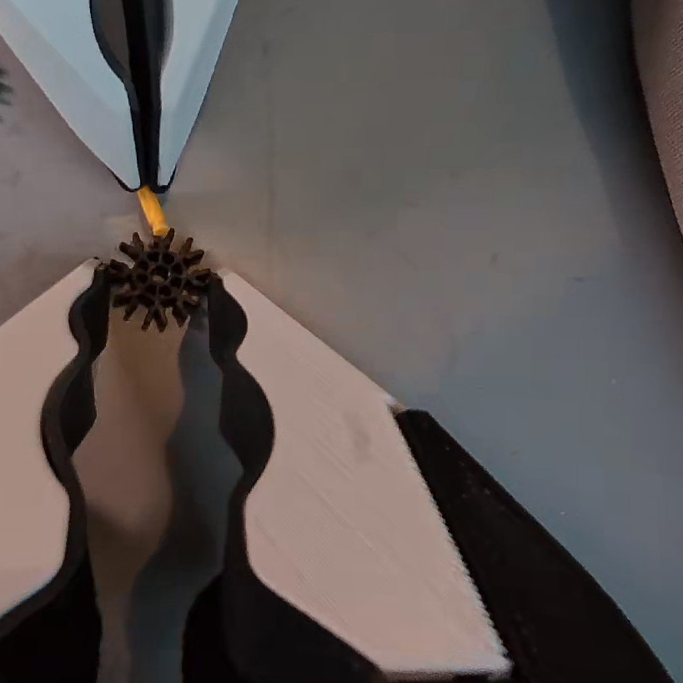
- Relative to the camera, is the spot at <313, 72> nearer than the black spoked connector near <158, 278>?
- No
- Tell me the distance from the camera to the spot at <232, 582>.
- Maybe 0.076 metres.
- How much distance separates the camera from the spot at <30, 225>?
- Its depth is about 0.142 metres.
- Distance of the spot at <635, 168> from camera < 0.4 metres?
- Yes
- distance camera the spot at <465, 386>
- 0.171 metres.
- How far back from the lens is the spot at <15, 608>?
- 0.061 metres, roughly.
